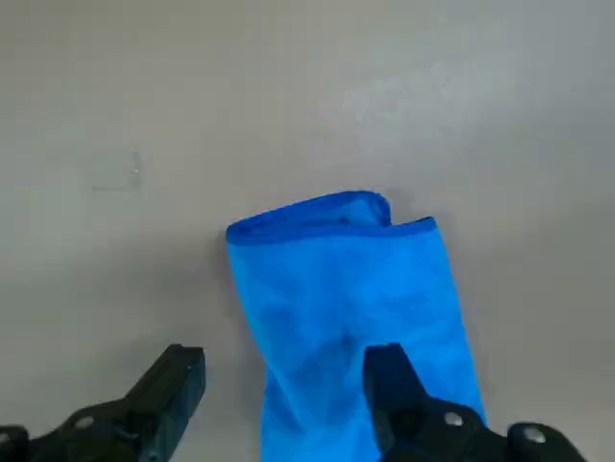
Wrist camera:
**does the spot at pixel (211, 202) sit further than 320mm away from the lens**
no

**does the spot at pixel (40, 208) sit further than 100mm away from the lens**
yes

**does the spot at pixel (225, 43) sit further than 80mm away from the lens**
yes

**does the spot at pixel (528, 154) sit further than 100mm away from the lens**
yes

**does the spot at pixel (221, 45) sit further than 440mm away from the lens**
no

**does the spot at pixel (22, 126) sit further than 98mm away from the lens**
yes

